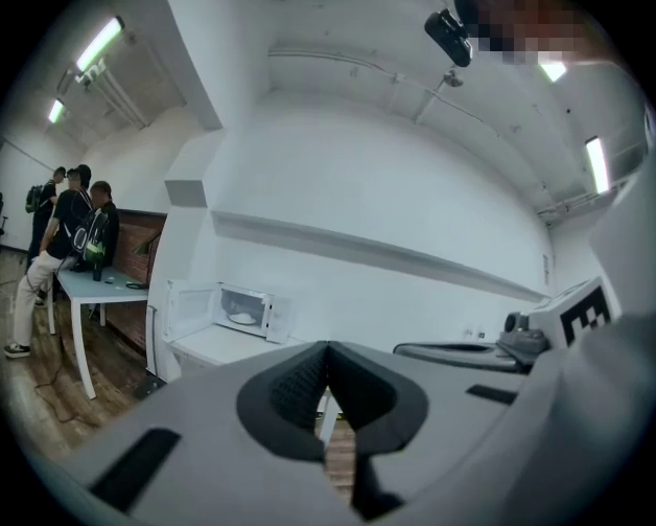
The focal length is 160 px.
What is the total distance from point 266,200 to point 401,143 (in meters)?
1.359

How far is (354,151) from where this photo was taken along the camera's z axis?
115.2cm

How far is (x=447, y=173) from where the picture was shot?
124.8 cm

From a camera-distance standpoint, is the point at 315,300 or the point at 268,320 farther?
the point at 315,300

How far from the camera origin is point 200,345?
0.498 meters

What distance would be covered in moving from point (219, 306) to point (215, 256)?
48.2 cm

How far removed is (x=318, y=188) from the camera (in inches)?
42.14

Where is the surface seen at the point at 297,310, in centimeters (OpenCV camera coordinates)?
(-22.1, 33.7, 109.2)

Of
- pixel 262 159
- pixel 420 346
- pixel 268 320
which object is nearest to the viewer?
pixel 420 346

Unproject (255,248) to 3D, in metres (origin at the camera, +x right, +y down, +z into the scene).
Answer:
(-0.546, -0.111, 1.125)

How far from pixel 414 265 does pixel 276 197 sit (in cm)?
121.2

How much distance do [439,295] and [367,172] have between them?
1230mm

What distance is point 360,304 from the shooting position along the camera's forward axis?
1.146 meters

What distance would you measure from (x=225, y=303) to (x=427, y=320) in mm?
1562

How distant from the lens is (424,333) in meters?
1.167

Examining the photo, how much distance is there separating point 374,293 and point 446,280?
0.751 meters

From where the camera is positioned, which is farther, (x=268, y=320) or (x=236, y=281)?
(x=236, y=281)

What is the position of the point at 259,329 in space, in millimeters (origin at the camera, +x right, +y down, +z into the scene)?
(-383, 374, 805)

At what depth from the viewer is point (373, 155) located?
1.166 meters

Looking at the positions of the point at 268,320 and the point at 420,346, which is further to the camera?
the point at 268,320

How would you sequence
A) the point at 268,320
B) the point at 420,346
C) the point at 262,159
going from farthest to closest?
the point at 262,159 > the point at 268,320 > the point at 420,346

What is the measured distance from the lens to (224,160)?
95.9 centimetres

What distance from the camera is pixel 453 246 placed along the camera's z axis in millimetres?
1138
